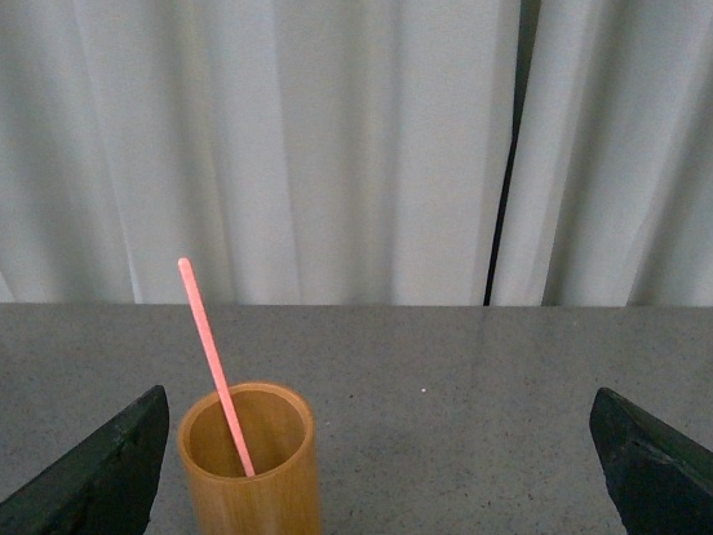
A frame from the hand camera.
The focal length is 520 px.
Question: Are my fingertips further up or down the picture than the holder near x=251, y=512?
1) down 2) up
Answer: 2

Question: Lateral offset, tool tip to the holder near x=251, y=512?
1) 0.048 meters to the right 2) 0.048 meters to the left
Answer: 2

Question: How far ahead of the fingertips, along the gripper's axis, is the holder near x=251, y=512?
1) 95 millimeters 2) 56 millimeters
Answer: 1

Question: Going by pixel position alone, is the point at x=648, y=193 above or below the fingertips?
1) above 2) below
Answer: 1

